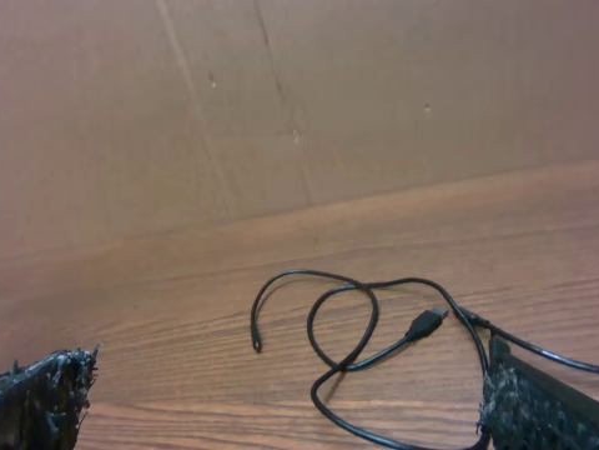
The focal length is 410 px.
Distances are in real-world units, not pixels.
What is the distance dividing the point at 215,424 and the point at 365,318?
0.161 m

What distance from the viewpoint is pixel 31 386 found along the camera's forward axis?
0.073 metres

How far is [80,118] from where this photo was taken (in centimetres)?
67.6

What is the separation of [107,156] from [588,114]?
72.6cm

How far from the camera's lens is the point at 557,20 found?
1.575 ft

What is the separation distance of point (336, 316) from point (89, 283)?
44.2cm

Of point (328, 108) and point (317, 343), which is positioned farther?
point (328, 108)

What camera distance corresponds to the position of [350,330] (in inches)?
14.79

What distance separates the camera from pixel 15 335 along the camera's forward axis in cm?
54.9

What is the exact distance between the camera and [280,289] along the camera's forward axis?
1.541 ft

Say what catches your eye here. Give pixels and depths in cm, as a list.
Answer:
- brown cardboard wall [267,101]: 59.8 cm

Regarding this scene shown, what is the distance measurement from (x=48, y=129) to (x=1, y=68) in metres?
0.118

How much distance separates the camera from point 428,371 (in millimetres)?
312

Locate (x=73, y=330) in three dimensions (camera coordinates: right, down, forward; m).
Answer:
(-0.296, 0.138, 0.518)

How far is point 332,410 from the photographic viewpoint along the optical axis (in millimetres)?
305

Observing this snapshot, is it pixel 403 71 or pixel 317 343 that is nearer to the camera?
pixel 317 343

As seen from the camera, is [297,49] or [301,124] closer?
[297,49]

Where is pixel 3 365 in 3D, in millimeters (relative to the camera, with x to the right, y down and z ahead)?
(-367, 174, 489)
